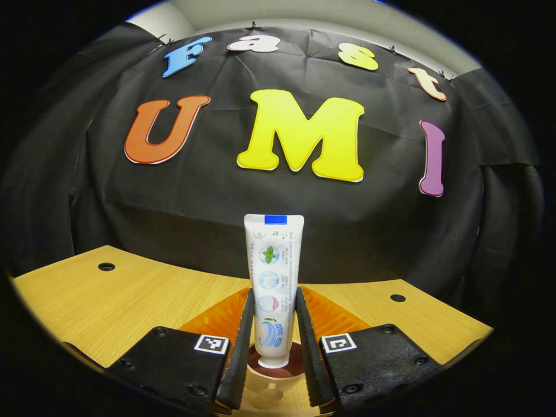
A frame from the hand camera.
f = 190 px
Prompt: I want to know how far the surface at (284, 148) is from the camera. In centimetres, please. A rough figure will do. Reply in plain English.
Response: Approximately 45 cm.

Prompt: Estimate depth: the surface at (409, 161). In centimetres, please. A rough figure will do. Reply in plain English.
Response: The camera is 46 cm from the surface at (409, 161).

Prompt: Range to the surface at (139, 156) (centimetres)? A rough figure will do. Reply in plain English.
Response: I'd estimate 43 cm.

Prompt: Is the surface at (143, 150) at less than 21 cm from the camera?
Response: No

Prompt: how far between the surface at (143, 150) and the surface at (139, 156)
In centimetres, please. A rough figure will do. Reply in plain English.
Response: It's about 2 cm.

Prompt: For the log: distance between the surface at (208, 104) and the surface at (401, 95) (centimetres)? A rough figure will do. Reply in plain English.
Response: Roughly 72 cm in a straight line.

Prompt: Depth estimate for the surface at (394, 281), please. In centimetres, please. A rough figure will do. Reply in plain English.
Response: It's roughly 48 cm from the lens.

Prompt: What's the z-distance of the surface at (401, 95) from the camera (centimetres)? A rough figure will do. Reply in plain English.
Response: The depth is 48 cm.

